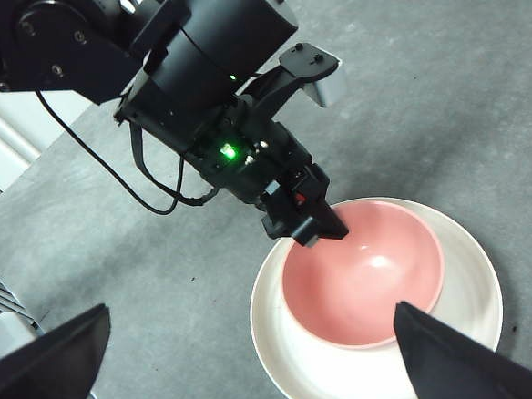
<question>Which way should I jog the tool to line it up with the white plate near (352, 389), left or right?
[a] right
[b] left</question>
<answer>a</answer>
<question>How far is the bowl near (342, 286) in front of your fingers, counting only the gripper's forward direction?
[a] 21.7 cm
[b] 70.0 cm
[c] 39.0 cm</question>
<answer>a</answer>
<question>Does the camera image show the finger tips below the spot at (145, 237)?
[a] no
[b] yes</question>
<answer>b</answer>
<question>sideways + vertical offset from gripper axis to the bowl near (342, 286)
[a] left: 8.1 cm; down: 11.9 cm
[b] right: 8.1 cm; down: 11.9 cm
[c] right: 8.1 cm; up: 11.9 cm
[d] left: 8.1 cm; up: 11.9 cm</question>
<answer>b</answer>
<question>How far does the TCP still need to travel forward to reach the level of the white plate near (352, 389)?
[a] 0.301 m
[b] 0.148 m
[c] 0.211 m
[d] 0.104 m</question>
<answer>b</answer>
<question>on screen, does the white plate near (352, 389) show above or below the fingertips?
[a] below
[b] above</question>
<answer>a</answer>
